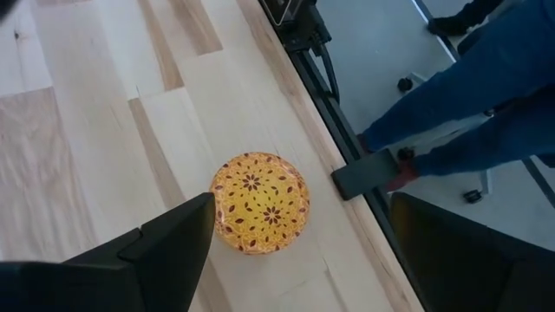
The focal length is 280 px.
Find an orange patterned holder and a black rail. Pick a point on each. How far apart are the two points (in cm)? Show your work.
Orange patterned holder: pixel (259, 202), depth ≈ 16.7 cm
Black rail: pixel (348, 148), depth ≈ 24.6 cm
Gap in the image plane ≈ 8.0 cm
Depth gap = 24.6 − 16.7 = 7.9 cm
Distance = √(gap in the image plane² + depth gap²) = √(8.0² + 7.9²) = 11.2 cm
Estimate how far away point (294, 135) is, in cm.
23.6
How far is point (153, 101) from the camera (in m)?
0.22
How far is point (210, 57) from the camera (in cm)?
24.3
